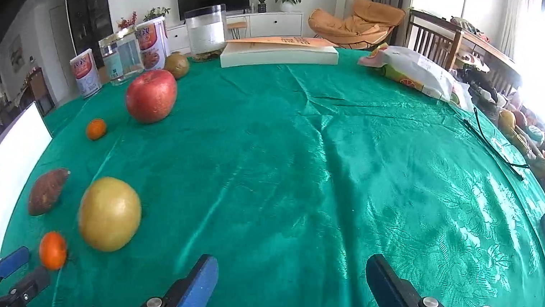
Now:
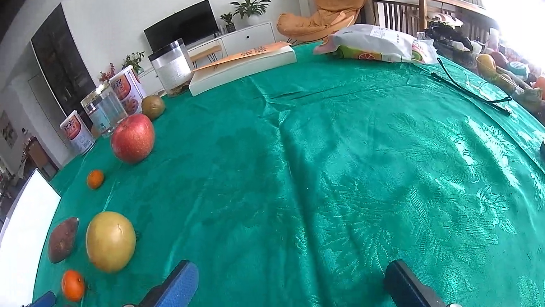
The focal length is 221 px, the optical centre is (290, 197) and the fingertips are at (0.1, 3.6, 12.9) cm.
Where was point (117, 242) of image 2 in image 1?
[119, 217]
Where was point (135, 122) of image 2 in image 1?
[161, 78]
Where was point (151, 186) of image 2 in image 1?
[163, 155]
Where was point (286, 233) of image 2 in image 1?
[325, 252]
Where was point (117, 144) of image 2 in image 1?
[134, 97]
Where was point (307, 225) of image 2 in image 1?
[347, 248]
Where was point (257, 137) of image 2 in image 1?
[296, 135]
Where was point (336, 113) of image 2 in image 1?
[378, 134]
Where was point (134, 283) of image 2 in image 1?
[132, 268]
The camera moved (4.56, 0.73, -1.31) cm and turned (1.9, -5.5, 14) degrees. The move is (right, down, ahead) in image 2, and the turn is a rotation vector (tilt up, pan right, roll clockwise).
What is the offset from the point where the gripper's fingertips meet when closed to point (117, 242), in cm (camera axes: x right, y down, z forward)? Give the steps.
Match in image 1: (119, 217)
Lens distortion: too large to triangulate
Depth ~ 13.6 cm
Right of the camera ~ -14.1 cm
Down from the camera ~ 3.6 cm
From the fingertips = (right, down, depth) - fingertips = (-14.1, 3.6, 13.6) - (0.1, 3.6, 12.9) = (-14.2, 0.0, 0.7) cm
Is that point where the fingertips would close? no
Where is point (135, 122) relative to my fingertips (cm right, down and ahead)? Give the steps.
Match in image 1: (161, 78)
Lens distortion: too large to triangulate
Depth ~ 23.0 cm
Right of the camera ~ -20.6 cm
Down from the camera ~ -10.1 cm
From the fingertips = (right, down, depth) - fingertips = (-20.6, -10.1, 23.0) - (0.1, 3.6, 12.9) = (-20.7, -13.7, 10.1) cm
Is that point where the fingertips would close? no
